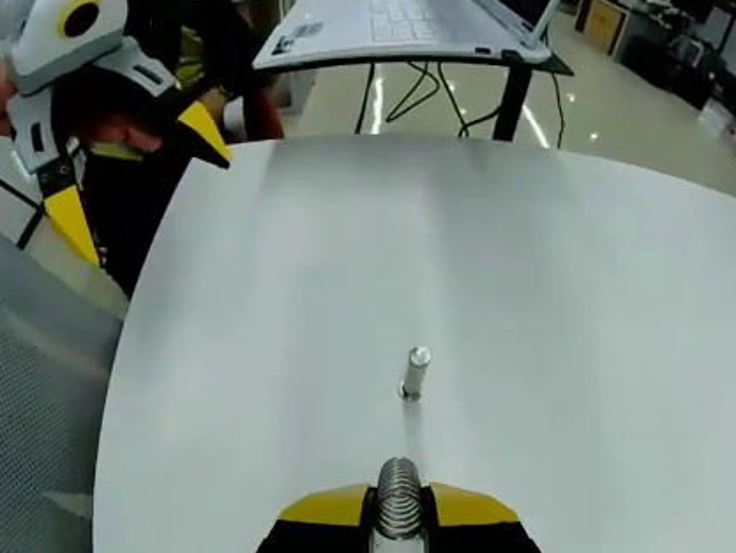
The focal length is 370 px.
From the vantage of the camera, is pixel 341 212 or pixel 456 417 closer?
pixel 456 417

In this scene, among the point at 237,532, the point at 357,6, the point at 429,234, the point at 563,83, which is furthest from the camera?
the point at 563,83

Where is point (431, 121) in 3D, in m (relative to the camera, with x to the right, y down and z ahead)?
(0.341, -0.881, 1.956)

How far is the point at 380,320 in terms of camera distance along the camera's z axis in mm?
279

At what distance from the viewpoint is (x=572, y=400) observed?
236 millimetres

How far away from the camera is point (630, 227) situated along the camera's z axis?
0.352 meters

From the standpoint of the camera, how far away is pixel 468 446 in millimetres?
220

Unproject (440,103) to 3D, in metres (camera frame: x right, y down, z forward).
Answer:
(0.420, -1.068, 2.084)

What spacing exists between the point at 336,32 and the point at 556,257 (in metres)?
0.301

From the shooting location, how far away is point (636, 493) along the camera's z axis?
0.187 metres

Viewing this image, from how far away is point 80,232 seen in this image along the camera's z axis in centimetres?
14.6

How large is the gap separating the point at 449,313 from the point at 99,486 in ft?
1.012

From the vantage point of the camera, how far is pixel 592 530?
6.93 inches

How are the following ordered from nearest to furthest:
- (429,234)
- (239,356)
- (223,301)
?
(239,356)
(223,301)
(429,234)

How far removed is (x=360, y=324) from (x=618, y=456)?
223mm

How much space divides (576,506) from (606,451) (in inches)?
1.93

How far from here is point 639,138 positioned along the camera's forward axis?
6.685ft

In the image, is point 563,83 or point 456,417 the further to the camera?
point 563,83

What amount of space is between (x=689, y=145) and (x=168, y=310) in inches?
142.84

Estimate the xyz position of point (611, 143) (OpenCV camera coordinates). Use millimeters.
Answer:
(1523, -908, 1923)

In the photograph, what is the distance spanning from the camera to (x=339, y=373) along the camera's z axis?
25.3cm

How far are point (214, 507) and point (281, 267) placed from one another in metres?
0.195

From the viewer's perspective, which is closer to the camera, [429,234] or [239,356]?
[239,356]
